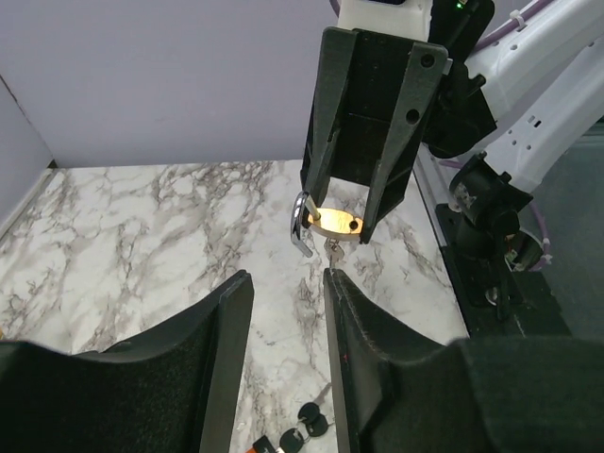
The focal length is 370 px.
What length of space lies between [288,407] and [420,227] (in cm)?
34.1

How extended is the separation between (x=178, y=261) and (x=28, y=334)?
210mm

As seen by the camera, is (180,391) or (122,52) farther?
(122,52)

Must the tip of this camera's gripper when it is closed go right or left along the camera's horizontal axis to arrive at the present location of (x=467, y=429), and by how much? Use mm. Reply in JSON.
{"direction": "right", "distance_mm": 22}

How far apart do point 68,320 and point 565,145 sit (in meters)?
0.65

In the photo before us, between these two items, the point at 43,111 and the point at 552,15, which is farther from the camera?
the point at 43,111

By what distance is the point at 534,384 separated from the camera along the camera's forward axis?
0.03m

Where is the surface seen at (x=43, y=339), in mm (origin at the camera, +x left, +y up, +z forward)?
(341, -140, 477)

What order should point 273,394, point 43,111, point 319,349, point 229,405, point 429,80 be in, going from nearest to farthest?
point 229,405, point 429,80, point 273,394, point 319,349, point 43,111

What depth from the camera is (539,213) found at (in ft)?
1.93

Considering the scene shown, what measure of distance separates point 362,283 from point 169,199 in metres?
0.38

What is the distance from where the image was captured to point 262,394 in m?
0.42

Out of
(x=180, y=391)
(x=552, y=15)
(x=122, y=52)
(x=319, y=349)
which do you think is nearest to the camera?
(x=180, y=391)

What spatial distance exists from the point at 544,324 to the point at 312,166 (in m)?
0.41

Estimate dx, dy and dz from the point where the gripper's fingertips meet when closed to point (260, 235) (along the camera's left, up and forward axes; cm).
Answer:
(6.6, 1.2, 44.6)

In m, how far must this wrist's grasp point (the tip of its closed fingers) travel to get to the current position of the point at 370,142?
0.14

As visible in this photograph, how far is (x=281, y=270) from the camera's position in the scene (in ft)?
1.78

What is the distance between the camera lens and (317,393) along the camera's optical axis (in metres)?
0.42

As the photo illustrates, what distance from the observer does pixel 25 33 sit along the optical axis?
0.62 meters

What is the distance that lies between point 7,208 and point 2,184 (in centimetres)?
4.2

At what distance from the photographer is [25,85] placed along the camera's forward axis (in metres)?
0.68

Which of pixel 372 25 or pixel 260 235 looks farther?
pixel 260 235

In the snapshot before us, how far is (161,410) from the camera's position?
0.06 metres

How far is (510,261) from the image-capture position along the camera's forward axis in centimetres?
52.9

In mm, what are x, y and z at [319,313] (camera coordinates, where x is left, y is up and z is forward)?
(-18, -109, 490)

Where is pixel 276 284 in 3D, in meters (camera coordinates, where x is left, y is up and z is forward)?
(0.042, -0.075, 0.526)

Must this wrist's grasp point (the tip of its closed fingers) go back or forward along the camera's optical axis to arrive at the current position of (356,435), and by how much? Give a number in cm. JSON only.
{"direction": "back", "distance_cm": 7.6}
